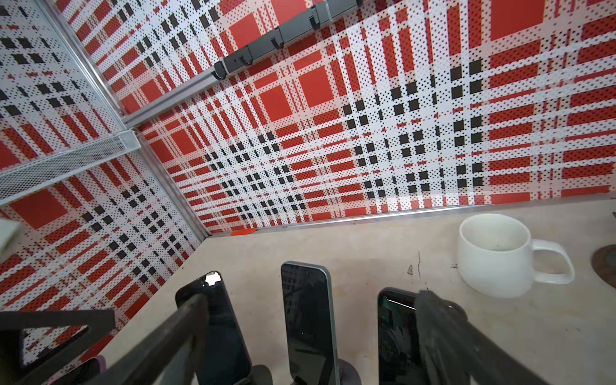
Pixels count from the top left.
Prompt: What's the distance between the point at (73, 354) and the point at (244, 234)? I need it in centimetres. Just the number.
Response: 64.0

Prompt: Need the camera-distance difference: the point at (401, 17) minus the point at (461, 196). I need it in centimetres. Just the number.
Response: -13.2

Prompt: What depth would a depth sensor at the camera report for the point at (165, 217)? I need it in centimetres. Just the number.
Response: 79.2

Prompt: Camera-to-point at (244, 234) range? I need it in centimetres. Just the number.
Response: 79.7

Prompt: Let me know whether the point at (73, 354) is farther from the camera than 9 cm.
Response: Yes

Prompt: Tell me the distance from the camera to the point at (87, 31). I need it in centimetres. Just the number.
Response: 59.1

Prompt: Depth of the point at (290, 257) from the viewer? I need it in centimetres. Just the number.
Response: 57.5

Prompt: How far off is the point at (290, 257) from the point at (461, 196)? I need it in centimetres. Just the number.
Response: 45.4

